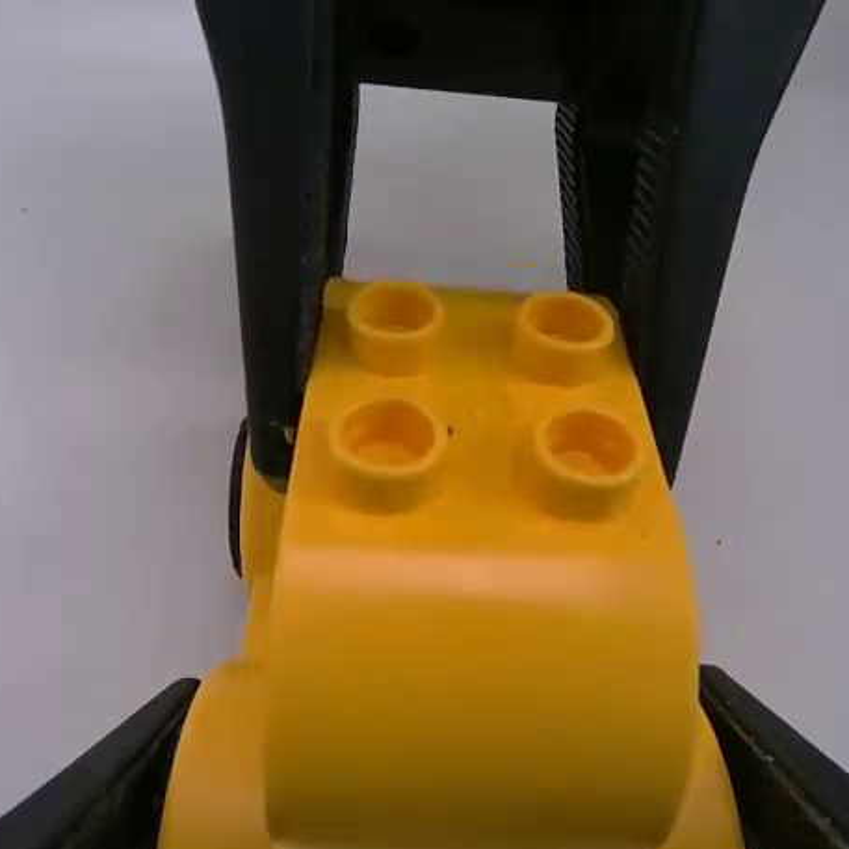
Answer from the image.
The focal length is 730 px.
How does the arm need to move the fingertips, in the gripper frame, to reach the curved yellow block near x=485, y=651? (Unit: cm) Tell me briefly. Estimate: 0.3 cm right, 3.5 cm up and 2.7 cm back.
